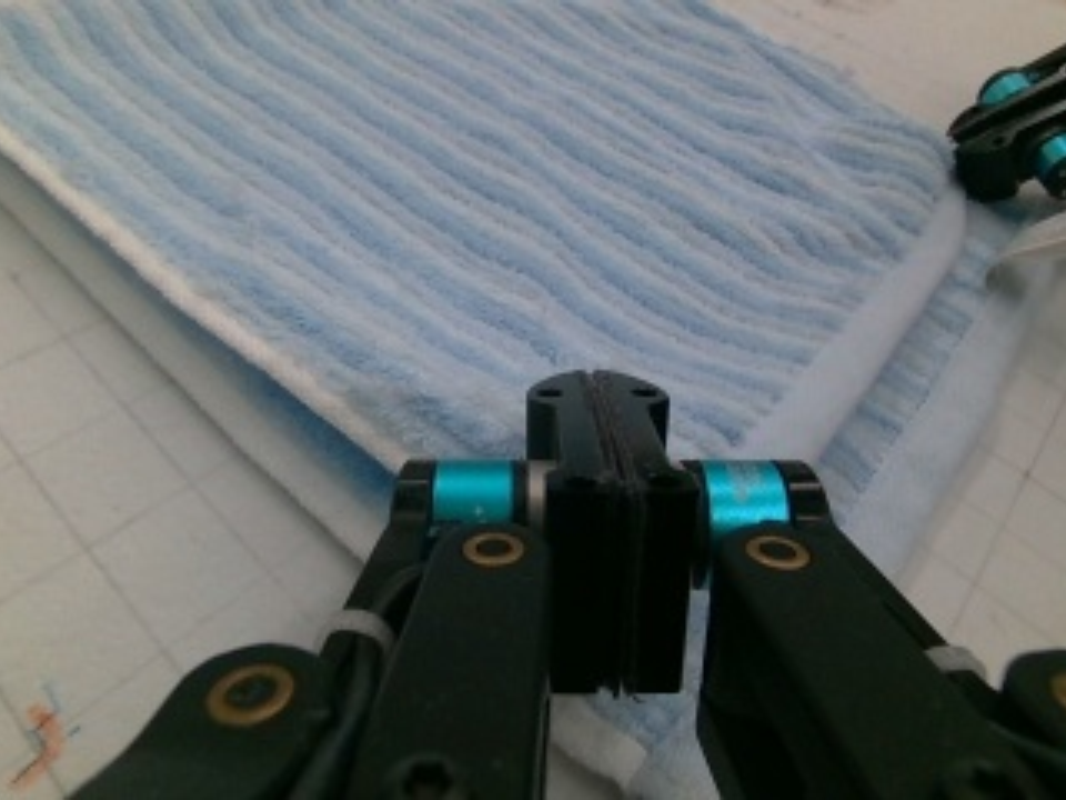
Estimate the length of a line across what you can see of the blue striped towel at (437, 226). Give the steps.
Real size ≈ 26.9 cm
Edge pixels: (3, 155), (1016, 321)
Size in pixels = √((1016 − 3)² + (321 − 155)²) = 1027 px
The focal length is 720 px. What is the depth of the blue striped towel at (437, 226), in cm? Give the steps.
Depth = focal length × real size ÷ size in pixels = 720 × 26.9 ÷ 1027 = 18.9 cm
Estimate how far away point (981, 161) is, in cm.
23.0
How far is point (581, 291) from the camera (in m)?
0.178
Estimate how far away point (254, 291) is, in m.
0.156
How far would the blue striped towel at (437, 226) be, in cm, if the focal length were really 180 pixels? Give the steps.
Depth = focal length × real size ÷ size in pixels = 180 × 26.9 ÷ 1027 = 4.7 cm
